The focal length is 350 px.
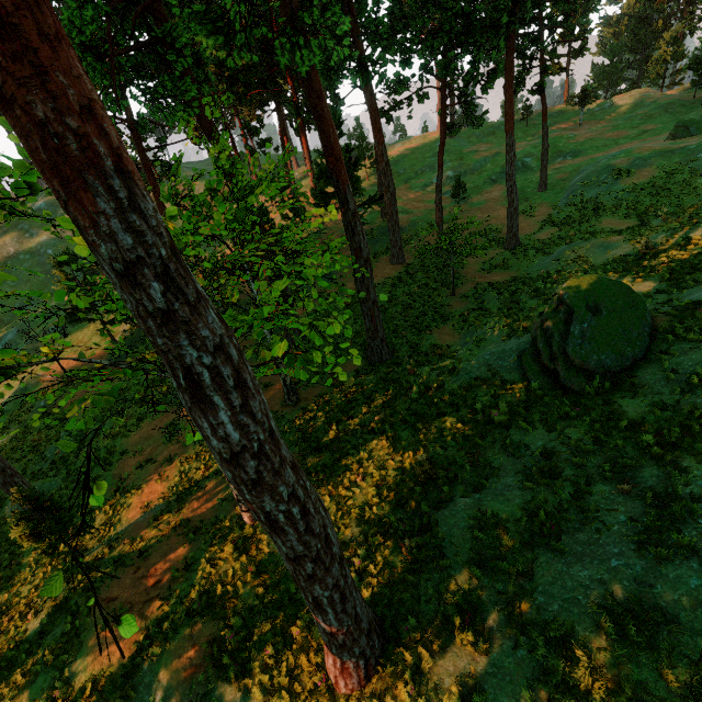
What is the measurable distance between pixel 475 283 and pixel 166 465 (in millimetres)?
21220

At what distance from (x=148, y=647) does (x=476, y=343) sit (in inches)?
588

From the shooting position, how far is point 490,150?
47.6 m

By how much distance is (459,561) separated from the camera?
305 inches

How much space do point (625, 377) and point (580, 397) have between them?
1.28m

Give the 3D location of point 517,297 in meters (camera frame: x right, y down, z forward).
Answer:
(9.08, -2.91, 19.17)

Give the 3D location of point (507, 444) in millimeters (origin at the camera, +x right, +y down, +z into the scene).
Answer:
(4307, 2584, 9672)

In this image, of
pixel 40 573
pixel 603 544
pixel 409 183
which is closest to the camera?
pixel 603 544

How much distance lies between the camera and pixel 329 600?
18.1 ft

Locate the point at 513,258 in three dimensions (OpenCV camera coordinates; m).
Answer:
(11.61, -6.61, 25.02)

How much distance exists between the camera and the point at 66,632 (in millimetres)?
9984

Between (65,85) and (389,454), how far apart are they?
36.6 feet

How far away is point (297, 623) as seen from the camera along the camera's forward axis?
7.94m

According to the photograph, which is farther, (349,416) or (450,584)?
(349,416)

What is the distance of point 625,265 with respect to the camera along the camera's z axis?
1593 cm

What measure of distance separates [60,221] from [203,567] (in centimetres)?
1019

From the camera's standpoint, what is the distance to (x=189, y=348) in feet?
11.2

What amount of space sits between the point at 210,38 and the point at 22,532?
50.0 feet

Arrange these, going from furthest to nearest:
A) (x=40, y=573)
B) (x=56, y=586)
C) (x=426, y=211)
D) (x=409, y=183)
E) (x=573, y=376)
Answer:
(x=409, y=183) > (x=426, y=211) > (x=40, y=573) > (x=573, y=376) > (x=56, y=586)

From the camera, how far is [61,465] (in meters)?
20.2

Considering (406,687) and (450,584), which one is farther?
(450,584)

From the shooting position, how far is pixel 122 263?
306cm

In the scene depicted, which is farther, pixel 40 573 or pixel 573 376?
pixel 40 573
